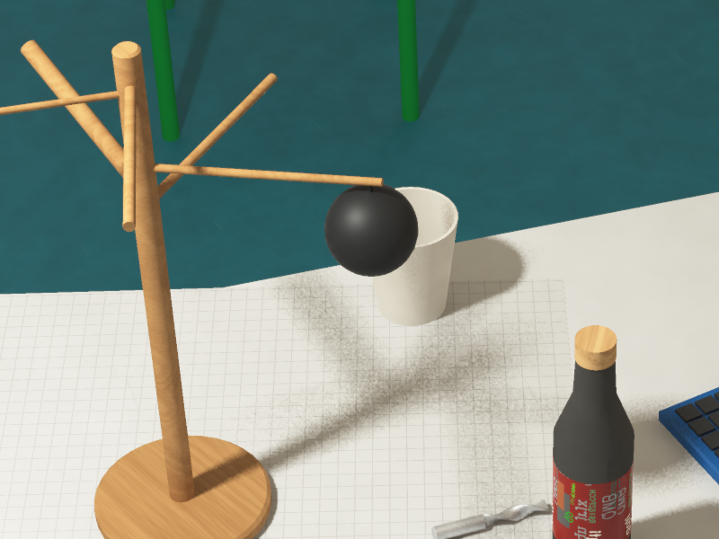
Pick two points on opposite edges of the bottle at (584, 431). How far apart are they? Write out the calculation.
True size: about 5.9 cm
Edge pixels: (554, 431), (634, 432)
Apparent size = sqrt((634 - 554)^2 + (432 - 431)^2) = 80 px
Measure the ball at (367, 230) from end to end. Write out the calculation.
True size: about 6.5 cm
Edge pixels: (324, 232), (417, 229)
Apparent size = sqrt((417 - 324)^2 + (232 - 229)^2) = 93 px
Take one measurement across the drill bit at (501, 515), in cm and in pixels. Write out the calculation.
True size: about 9.6 cm
Edge pixels: (432, 534), (547, 504)
Apparent size = sqrt((547 - 432)^2 + (534 - 504)^2) = 119 px
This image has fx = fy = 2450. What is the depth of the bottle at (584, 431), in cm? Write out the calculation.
Distance = focal length * true size / apparent size = 2450 * 5.9 / 80 = 180.7 cm
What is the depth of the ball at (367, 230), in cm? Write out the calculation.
Distance = focal length * true size / apparent size = 2450 * 6.5 / 93 = 171.2 cm
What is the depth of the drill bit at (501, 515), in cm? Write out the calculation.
Distance = focal length * true size / apparent size = 2450 * 9.6 / 119 = 197.6 cm
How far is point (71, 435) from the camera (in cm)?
203.9
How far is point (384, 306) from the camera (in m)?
2.126
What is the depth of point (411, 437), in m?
2.019
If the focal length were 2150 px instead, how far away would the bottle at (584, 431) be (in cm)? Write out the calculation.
Distance = focal length * true size / apparent size = 2150 * 5.9 / 80 = 158.6 cm
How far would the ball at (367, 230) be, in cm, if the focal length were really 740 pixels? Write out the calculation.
Distance = focal length * true size / apparent size = 740 * 6.5 / 93 = 51.7 cm
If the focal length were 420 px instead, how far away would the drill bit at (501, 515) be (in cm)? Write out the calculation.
Distance = focal length * true size / apparent size = 420 * 9.6 / 119 = 33.9 cm
